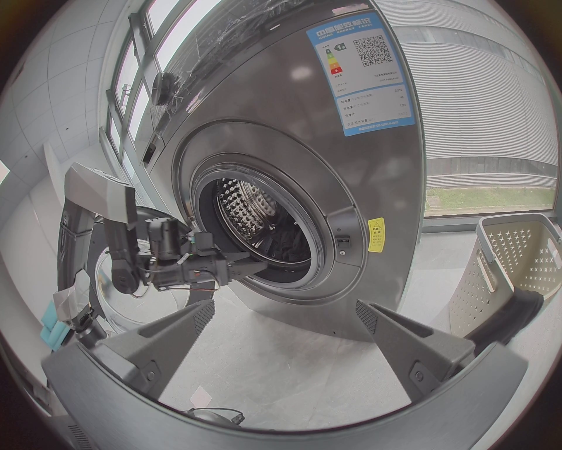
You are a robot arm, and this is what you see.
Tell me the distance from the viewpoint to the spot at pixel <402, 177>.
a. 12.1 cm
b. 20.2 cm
a
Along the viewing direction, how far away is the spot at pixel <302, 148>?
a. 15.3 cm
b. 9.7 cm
a
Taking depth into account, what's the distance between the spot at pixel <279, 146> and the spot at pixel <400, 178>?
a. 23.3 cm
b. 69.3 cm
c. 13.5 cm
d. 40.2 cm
c
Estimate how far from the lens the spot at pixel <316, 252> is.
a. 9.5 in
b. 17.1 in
a
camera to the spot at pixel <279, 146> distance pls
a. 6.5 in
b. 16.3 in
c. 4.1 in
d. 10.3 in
a
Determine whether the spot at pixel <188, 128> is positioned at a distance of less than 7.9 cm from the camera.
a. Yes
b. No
b
